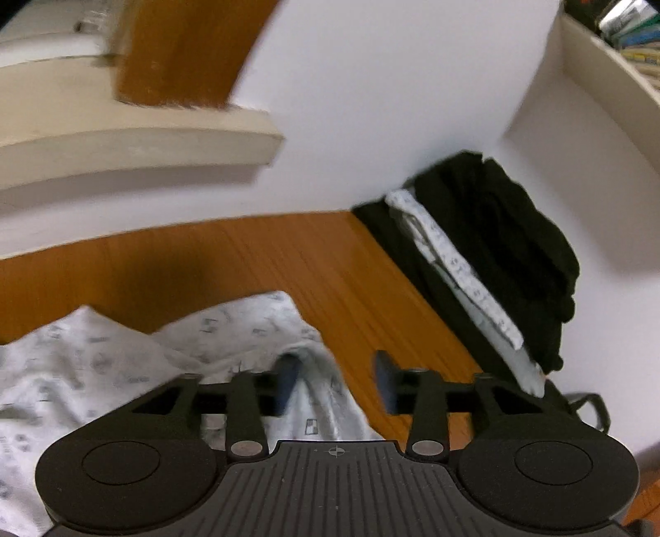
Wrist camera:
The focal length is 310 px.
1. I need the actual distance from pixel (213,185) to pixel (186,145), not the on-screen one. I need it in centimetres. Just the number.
8.7
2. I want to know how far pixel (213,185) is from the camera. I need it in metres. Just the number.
0.229
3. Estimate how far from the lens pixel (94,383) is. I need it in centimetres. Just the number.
12.3
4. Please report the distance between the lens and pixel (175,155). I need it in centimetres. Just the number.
14.4
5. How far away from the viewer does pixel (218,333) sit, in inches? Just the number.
7.3
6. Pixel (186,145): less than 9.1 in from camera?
yep
